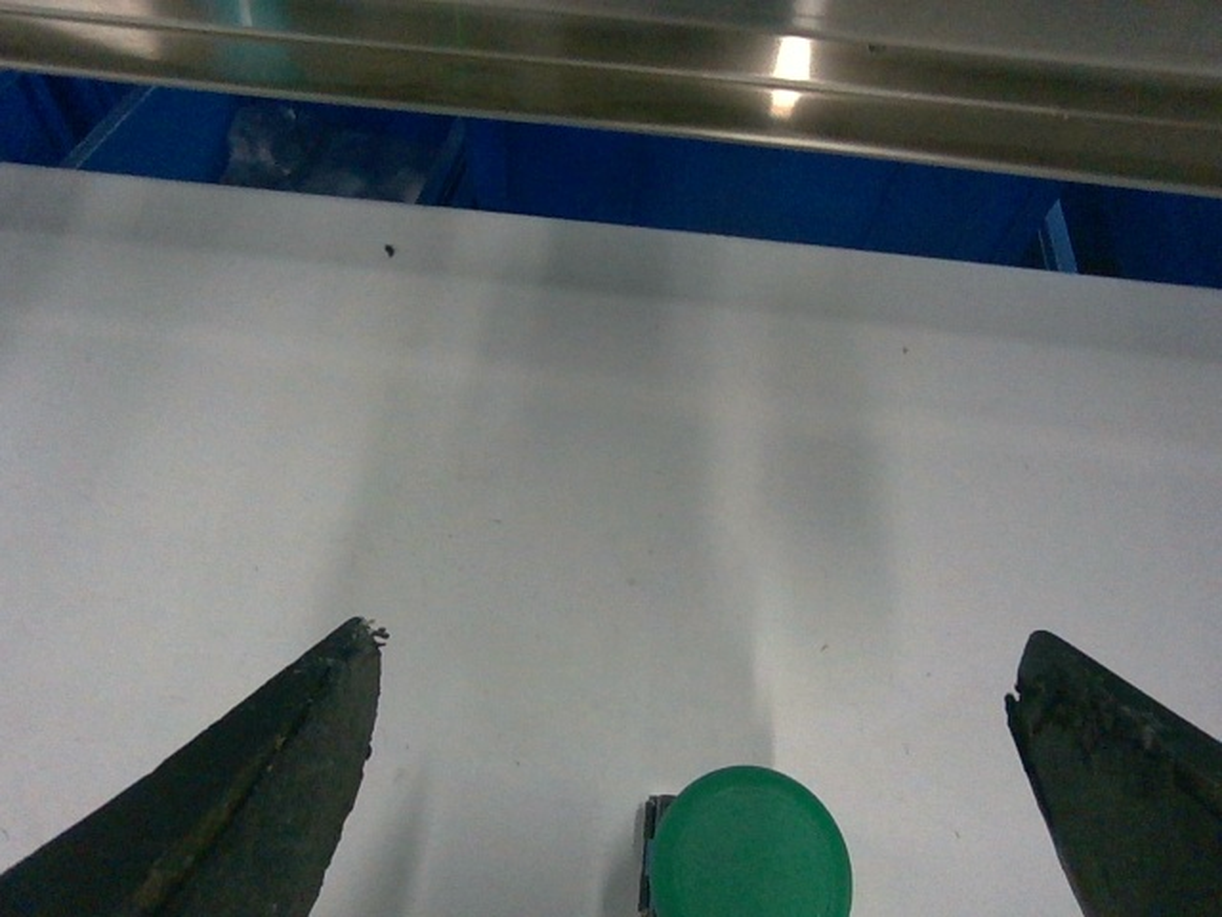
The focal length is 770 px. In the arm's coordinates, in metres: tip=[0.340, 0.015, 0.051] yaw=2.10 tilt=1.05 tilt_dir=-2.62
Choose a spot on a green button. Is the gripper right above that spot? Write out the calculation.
Green button: pixel (753, 841)
Going straight down, the gripper lands at: (651, 784)
Error right in the picture ~ 0.015 m
Error up in the picture ~ -0.020 m
Picture right, in the arm's axes = (cos(yaw), sin(yaw)) = (cos(2.10), sin(2.10)) = (-0.505, 0.863)
Picture up, in the arm's axes = (-sin(yaw), cos(yaw)) = (-0.863, -0.505)
Move = error right * picture right + error up * picture up = 0.015 * (-0.505, 0.863) + (-0.020) * (-0.863, -0.505) = (0.010, 0.023) m
Goal = tip + move = (0.340, 0.015) + (0.010, 0.023) = (0.350, 0.038) m
Distance to move = sqrt(0.010**2 + 0.023**2) = 0.025 m
Lined up (within 0.02 m)? 0.025 >= 0.02, so no
